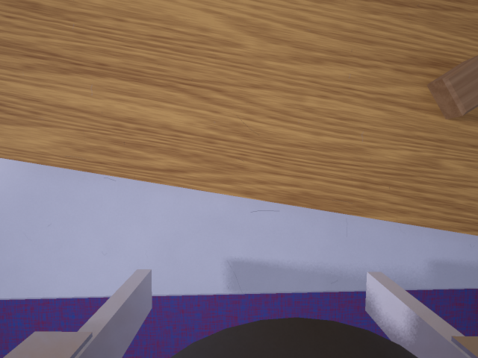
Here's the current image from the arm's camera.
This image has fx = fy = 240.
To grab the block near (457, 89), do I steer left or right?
right

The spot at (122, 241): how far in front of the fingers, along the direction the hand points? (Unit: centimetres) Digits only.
2.3

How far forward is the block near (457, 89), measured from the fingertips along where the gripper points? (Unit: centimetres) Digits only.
1.1

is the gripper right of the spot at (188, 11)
Yes.

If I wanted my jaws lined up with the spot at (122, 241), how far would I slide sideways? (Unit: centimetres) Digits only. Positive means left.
+7.7

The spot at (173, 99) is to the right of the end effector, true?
No.

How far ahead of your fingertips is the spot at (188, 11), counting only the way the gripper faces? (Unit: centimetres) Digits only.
2.1

